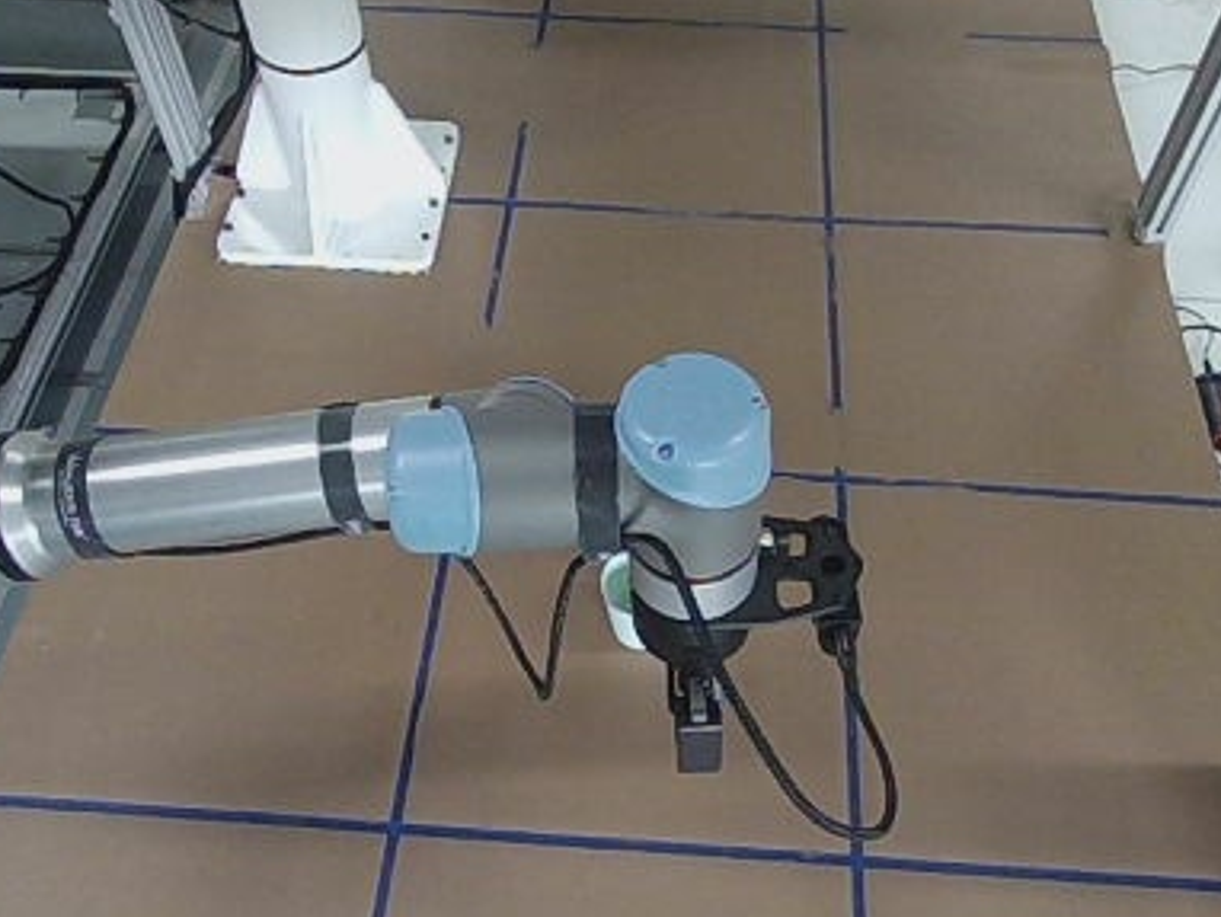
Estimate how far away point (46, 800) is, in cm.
103.7
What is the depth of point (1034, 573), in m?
1.172
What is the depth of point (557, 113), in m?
1.576
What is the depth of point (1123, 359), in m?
1.334
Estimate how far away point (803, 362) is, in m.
1.330
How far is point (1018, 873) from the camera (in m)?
1.002
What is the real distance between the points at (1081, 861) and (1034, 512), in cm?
36.2
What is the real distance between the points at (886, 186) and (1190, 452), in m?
0.502
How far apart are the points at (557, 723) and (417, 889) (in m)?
0.189
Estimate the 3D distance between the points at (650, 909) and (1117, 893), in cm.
39.2
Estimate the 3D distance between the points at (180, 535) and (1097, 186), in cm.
124.3
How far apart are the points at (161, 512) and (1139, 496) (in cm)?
96.2
